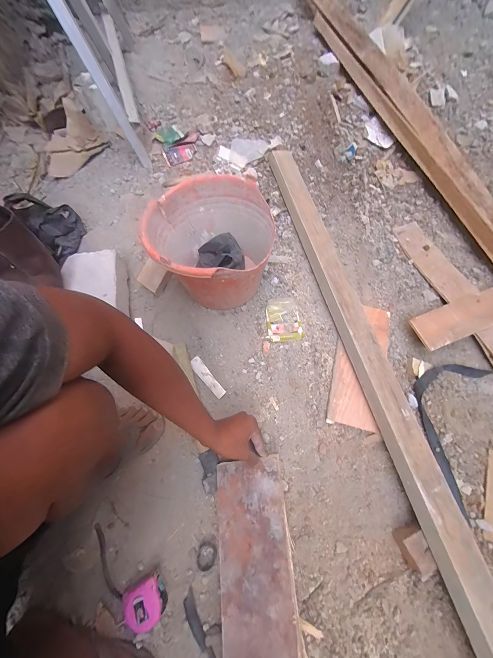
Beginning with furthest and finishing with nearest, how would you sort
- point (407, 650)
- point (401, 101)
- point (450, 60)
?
point (450, 60)
point (401, 101)
point (407, 650)

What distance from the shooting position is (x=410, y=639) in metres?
0.422

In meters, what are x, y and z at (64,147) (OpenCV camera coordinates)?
(-0.608, -0.602, 0.875)

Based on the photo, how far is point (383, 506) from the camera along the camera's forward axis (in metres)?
0.501

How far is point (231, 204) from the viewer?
620 millimetres

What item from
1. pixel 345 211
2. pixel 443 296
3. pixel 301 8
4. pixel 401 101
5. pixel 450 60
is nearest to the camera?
pixel 443 296

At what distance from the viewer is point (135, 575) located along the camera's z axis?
0.452 m

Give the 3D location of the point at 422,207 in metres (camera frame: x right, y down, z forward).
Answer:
(0.532, -0.363, 0.797)

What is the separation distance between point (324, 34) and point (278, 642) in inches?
73.49

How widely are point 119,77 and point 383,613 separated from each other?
4.759 ft

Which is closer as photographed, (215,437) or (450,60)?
(215,437)

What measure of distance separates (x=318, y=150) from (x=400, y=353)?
0.725 m

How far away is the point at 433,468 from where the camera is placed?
18.45 inches

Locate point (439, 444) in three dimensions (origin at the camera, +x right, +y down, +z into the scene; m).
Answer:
(0.405, 0.243, 0.539)

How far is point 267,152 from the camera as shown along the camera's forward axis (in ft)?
2.816

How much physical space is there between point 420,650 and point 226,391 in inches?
21.27

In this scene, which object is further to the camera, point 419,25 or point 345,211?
point 419,25

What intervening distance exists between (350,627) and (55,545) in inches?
21.52

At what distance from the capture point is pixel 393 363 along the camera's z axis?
1.979ft

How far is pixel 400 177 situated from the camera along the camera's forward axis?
849mm

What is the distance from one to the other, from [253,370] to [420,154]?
863mm

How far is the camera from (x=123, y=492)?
50.1 centimetres

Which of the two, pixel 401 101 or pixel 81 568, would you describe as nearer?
pixel 81 568
